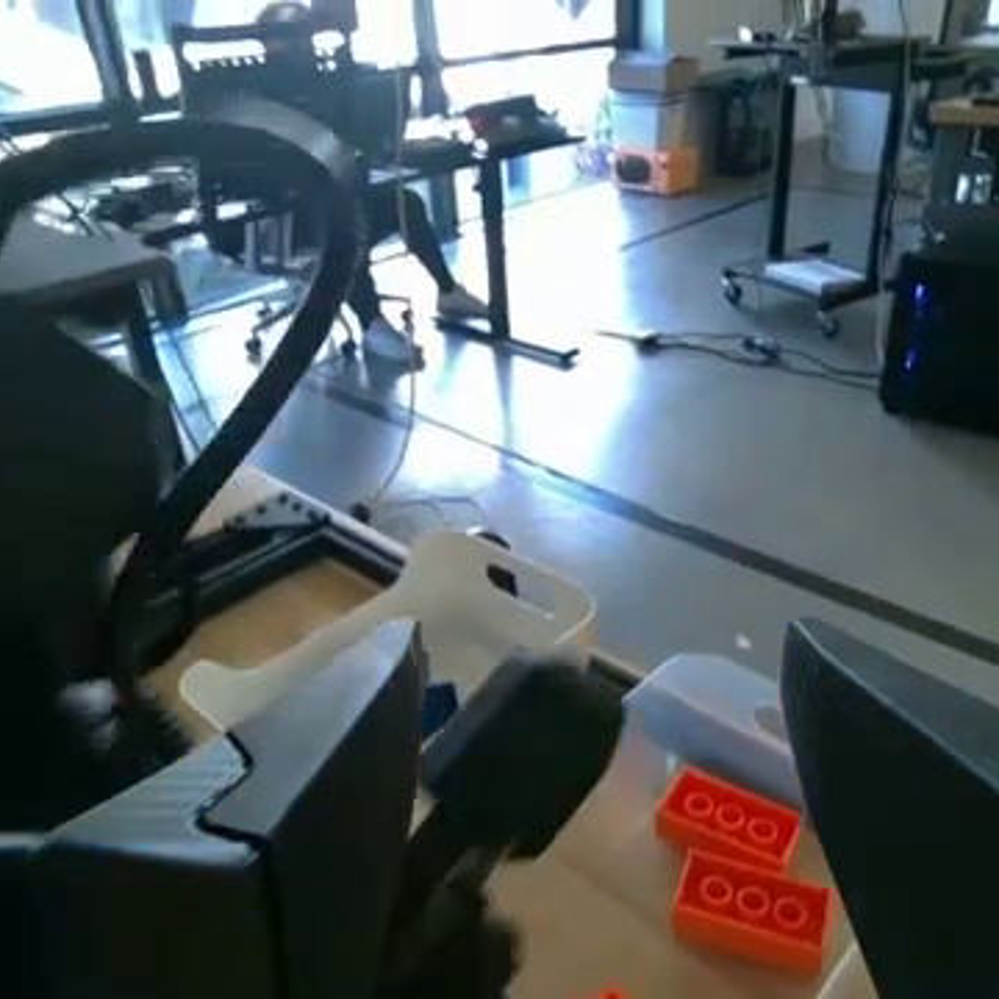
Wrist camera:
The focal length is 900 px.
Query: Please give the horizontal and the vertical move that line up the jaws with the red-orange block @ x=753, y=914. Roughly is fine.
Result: Right 9 centimeters, down 25 centimeters.
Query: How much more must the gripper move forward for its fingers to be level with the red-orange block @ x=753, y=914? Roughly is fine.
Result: Approx. 21 centimeters.
